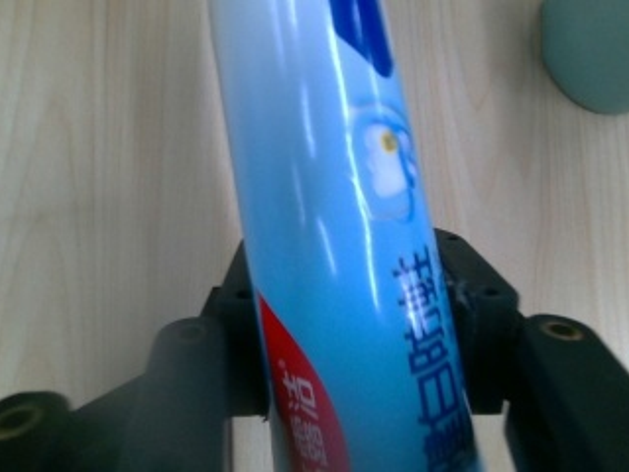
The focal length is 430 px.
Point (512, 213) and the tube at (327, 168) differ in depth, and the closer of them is the tube at (327, 168).
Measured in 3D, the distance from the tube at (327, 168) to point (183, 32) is 127mm.
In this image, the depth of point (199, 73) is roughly 161mm.
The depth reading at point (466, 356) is 78mm.
